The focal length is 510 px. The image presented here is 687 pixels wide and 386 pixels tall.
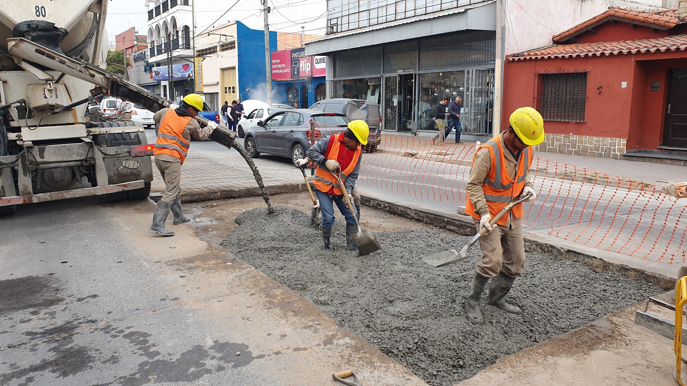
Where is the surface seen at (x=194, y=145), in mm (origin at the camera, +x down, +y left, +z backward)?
(-1721, 5427, -18625)

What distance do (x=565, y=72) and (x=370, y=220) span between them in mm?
11424

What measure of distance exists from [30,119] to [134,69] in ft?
185

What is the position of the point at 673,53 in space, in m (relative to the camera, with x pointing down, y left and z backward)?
(-3.62, -8.53, -13.19)

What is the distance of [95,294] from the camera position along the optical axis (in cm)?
457

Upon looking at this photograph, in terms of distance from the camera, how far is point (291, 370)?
3.23 m

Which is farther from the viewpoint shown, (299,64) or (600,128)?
(299,64)

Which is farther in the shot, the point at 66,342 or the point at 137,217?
the point at 137,217

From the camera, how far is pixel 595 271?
5031 mm

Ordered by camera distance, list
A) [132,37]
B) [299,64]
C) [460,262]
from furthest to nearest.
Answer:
[132,37]
[299,64]
[460,262]

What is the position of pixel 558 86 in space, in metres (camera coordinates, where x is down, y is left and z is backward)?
(-3.40, -6.84, -16.19)

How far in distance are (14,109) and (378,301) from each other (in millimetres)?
5893

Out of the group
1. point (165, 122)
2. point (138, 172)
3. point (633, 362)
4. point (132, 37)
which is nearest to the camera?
point (633, 362)

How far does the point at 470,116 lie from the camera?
19406 millimetres

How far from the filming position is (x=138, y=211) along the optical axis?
778cm

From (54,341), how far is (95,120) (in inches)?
213

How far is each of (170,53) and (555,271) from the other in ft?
141

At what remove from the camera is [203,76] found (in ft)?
141

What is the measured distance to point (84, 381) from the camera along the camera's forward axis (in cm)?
315

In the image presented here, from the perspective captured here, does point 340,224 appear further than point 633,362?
Yes

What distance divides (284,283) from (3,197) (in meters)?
4.43

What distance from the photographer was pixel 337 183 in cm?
544

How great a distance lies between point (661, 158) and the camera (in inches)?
532
